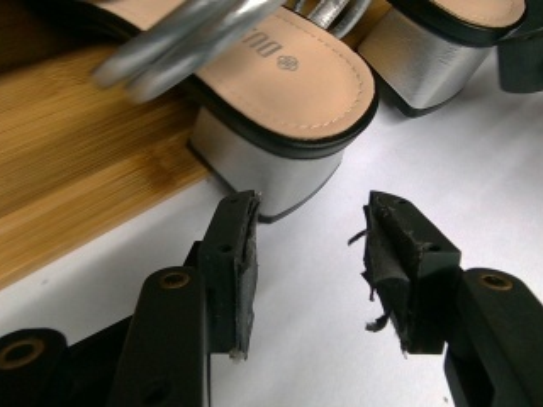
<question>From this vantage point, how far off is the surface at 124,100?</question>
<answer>Roughly 0.165 metres from the viewpoint.</answer>
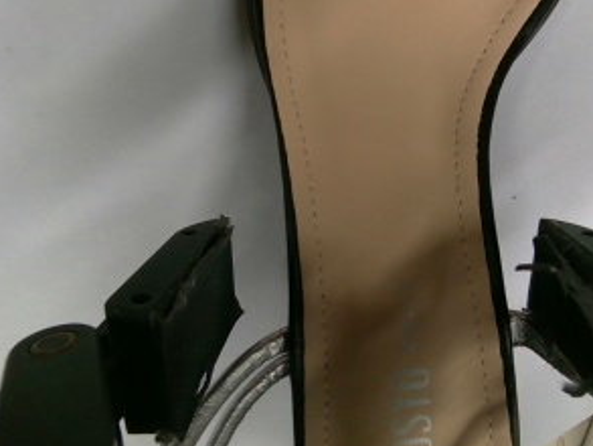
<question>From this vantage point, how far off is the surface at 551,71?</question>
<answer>Roughly 0.121 metres from the viewpoint.</answer>
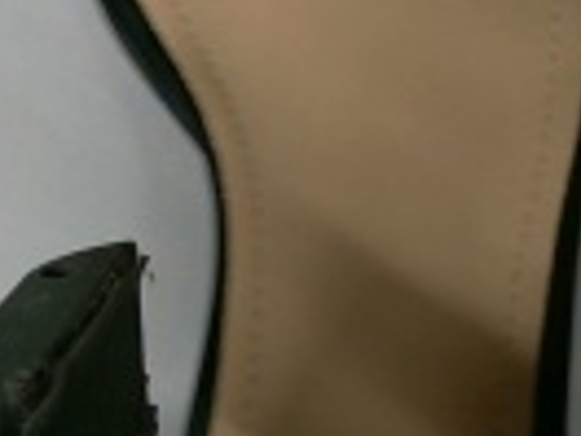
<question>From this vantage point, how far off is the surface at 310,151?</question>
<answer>Roughly 0.138 metres from the viewpoint.</answer>
